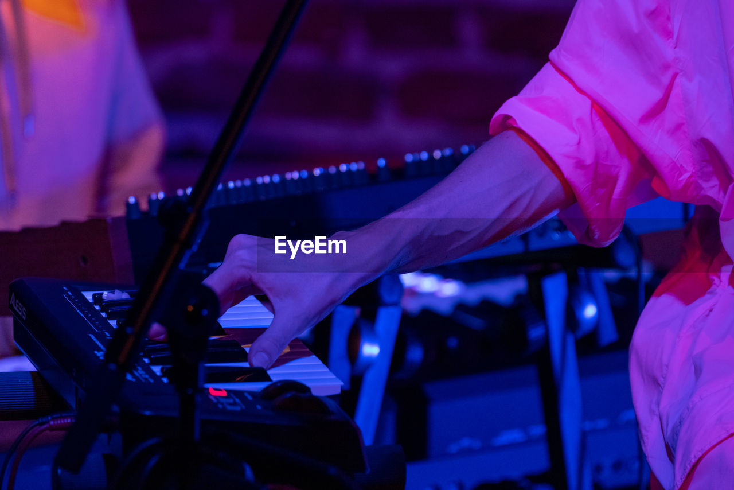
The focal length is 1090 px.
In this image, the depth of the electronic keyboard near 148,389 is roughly 35.0 inches.
